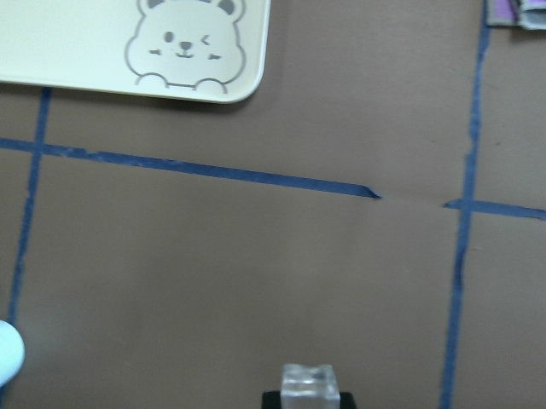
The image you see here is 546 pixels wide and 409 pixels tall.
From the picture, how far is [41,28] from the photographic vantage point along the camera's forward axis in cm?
37.8

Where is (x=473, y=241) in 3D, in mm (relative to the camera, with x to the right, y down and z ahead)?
(174, 33, 344)

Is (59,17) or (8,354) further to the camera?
(59,17)

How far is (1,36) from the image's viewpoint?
0.380 metres

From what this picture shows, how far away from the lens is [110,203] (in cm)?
36.6

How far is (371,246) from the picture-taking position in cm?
34.9

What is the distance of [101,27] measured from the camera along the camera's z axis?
0.374 meters

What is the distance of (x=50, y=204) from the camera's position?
369mm

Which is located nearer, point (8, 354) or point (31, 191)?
point (8, 354)

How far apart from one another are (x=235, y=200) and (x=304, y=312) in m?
0.117

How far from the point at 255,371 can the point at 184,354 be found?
65mm

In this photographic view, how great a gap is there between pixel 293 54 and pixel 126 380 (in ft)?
1.097

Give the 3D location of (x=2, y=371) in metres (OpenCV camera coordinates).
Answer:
(-0.226, 0.140, 0.326)

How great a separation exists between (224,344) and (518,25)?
0.386 m

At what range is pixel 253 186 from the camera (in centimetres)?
35.9

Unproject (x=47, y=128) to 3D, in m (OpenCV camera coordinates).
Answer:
(-0.215, -0.071, 0.373)

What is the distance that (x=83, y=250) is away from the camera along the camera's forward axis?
365 millimetres

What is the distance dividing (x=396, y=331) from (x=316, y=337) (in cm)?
7.0

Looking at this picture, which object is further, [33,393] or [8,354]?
[33,393]

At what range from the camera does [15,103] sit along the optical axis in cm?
37.7

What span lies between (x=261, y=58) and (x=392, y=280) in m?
0.231
